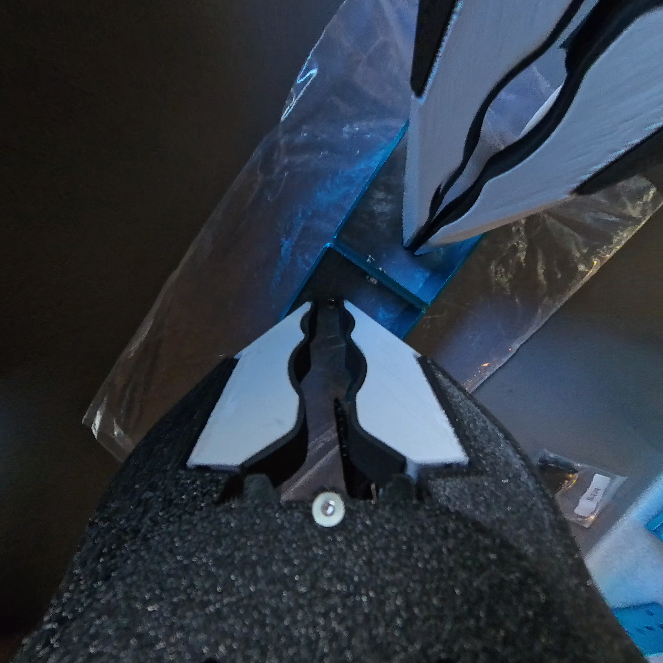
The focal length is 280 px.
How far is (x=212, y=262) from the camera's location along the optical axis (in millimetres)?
152

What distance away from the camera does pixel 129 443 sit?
0.18 m

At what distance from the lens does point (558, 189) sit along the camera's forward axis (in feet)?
0.28

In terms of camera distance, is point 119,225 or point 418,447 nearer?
point 418,447

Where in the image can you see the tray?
(412, 287)

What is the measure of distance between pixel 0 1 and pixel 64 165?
2.69 inches

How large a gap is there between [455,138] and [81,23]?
0.18m

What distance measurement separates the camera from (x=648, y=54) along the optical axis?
60mm

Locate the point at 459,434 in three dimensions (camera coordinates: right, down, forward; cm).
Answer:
(3.2, 2.6, 6.9)

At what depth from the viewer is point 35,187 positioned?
0.473 ft

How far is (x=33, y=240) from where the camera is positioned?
0.493ft

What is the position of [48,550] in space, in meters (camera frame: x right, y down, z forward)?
(-0.205, 0.159, 0.202)

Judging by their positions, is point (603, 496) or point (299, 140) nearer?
point (299, 140)

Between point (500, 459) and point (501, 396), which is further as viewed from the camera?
point (501, 396)

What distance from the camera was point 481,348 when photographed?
160mm

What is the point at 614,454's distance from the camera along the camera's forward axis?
0.568 feet

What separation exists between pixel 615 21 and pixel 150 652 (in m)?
0.14

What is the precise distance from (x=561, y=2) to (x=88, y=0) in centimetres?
18.9

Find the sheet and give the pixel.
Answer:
(287, 161)
